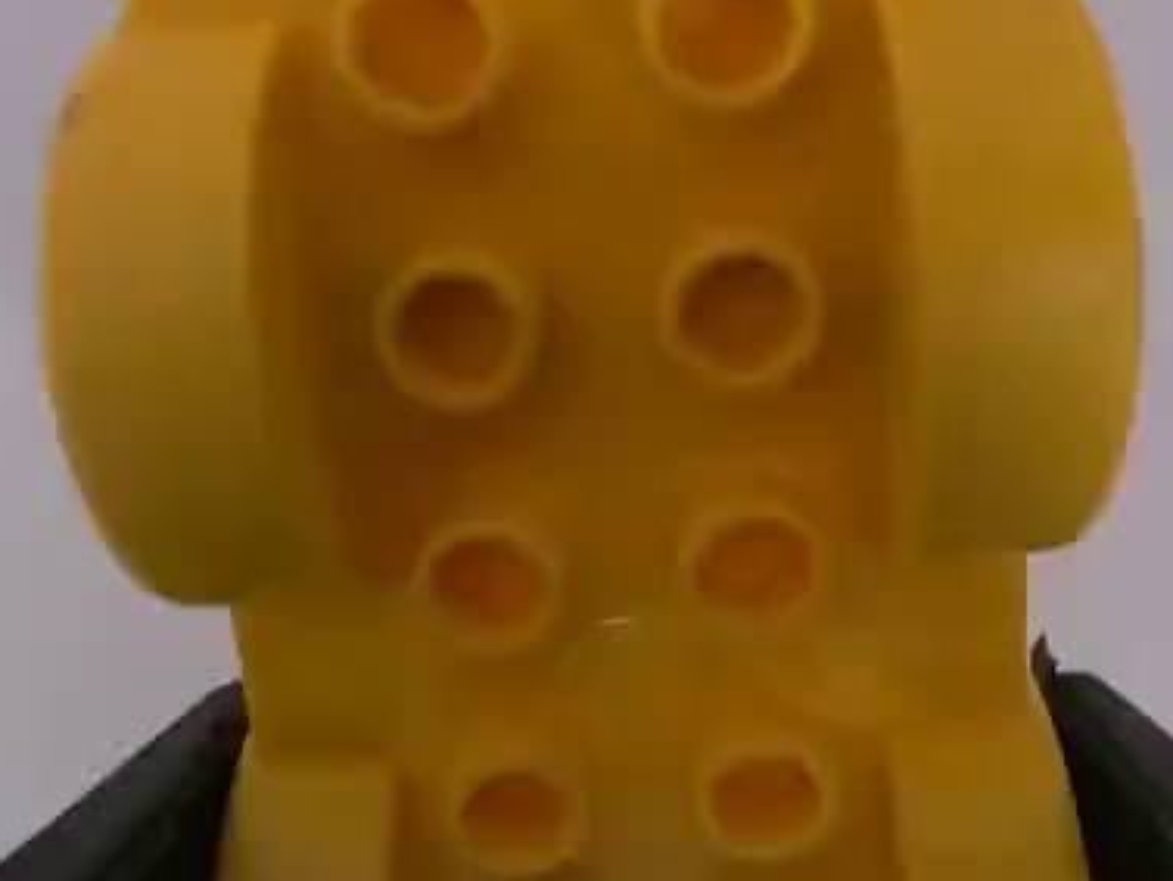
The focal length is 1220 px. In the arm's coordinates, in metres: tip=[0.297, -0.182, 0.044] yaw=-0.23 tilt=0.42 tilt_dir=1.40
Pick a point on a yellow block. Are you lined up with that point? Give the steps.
Yellow block: at (602, 449)
Going straight down, the gripper lands at: (661, 745)
Gap right in the image ≈ -0.003 m
Gap up in the image ≈ 0.027 m
Image right, in the arm's axes = (cos(yaw), sin(yaw)) = (cos(-0.23), sin(-0.23)) = (0.974, -0.228)
Image up, in the arm's axes = (-sin(yaw), cos(yaw)) = (0.228, 0.974)
Move = gap right · image right + gap up · image up = -0.003 · (0.974, -0.228) + 0.027 · (0.228, 0.974) = (0.003, 0.027) m
New position = tip + move = (0.297, -0.182) + (0.003, 0.027) = (0.300, -0.155) m
Length of the move = √(0.003² + 0.027²) = 0.027 m
Lined up (within 0.02 m)? 0.027 ≥ 0.02, so no
